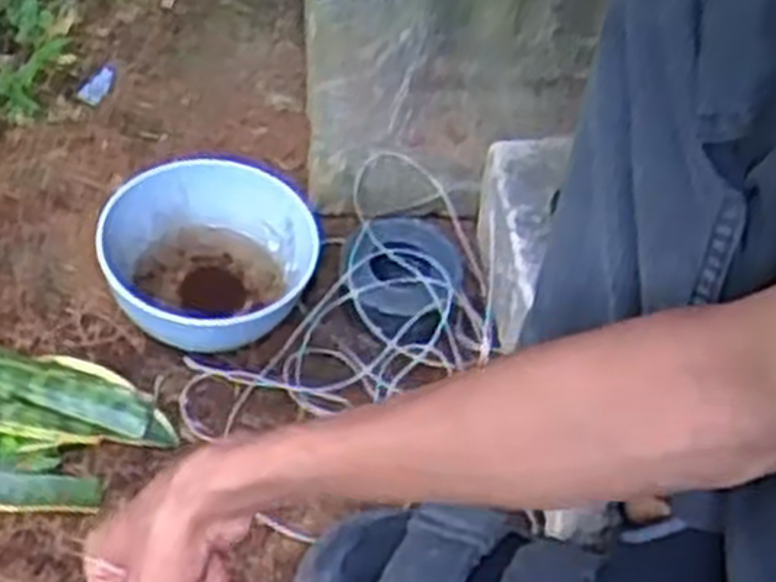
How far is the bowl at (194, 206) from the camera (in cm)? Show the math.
Endpoints: (94, 251), (321, 251)
Actual size: about 15.8 cm
Size in the image = 321 - 94 = 227 px
Focal length: about 1150 px
Depth = focal length * actual size / size in the image = 1150 * 15.8 / 227 = 80.0 cm
